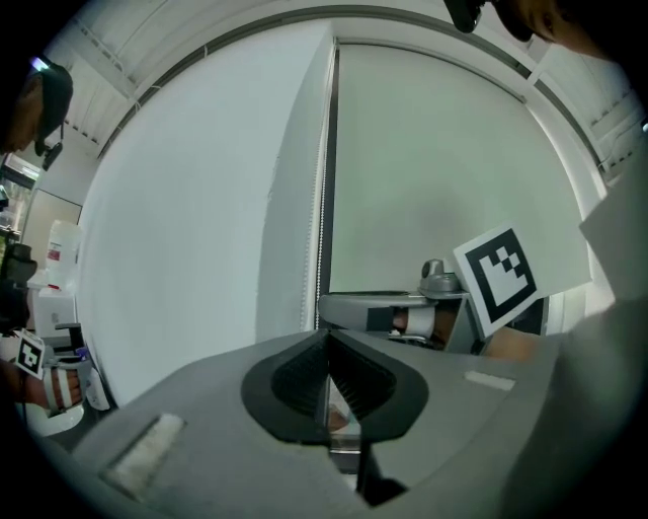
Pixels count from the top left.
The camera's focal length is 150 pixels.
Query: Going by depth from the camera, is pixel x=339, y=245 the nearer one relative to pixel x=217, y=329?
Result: No
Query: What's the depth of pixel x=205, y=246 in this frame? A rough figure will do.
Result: 10 cm
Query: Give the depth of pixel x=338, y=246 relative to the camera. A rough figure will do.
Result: 28 cm
